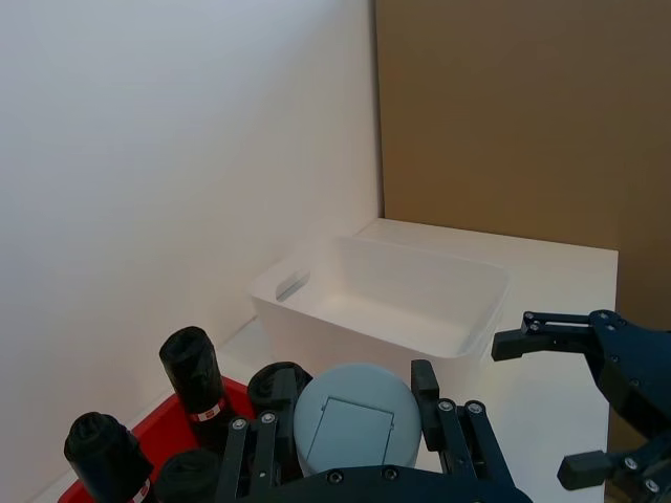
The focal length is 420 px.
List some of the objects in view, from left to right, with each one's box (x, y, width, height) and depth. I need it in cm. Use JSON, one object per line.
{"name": "red plastic bin", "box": [59, 378, 195, 125], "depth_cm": 42.3}
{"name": "black plastic bag roll", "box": [64, 412, 92, 91], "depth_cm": 28.9}
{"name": "black plastic bag roll", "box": [155, 450, 65, 53], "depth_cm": 24.7}
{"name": "black plastic bag roll", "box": [159, 327, 76, 127], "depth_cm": 35.4}
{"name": "black plastic bag roll", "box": [247, 362, 65, 53], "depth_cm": 31.5}
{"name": "white plastic bin", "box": [251, 238, 259, 161], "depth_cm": 68.0}

